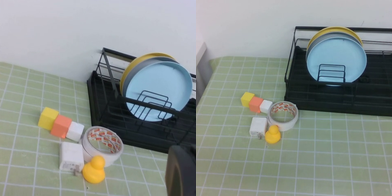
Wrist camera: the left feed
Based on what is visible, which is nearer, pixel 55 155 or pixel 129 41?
pixel 55 155

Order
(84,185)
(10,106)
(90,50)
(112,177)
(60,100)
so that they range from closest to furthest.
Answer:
1. (84,185)
2. (112,177)
3. (10,106)
4. (60,100)
5. (90,50)

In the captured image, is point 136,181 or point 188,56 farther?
point 188,56

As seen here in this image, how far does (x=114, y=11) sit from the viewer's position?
730 mm

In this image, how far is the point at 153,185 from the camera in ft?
1.789

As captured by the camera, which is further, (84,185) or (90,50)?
(90,50)

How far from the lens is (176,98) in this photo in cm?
72.4

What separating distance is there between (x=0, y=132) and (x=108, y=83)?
1.360 ft

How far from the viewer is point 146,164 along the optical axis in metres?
0.596

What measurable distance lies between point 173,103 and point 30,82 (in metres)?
0.417

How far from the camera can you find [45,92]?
699 millimetres

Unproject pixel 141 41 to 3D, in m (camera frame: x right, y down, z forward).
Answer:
(0.136, -0.177, 0.793)

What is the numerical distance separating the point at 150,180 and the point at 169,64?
31.2 cm

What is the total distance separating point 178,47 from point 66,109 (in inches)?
16.82

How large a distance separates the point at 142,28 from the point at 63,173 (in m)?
0.504

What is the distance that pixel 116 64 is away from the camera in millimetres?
829

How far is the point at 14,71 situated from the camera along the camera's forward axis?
73.0cm

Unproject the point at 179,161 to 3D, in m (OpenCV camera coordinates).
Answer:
(0.031, 0.024, 0.095)

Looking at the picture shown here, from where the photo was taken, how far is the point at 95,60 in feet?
2.642

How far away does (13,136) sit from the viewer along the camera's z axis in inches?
20.17

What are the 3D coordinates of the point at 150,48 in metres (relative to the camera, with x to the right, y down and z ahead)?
(0.169, -0.160, 0.810)

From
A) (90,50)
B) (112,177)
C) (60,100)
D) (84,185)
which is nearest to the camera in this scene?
(84,185)

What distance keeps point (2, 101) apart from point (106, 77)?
36.7 cm
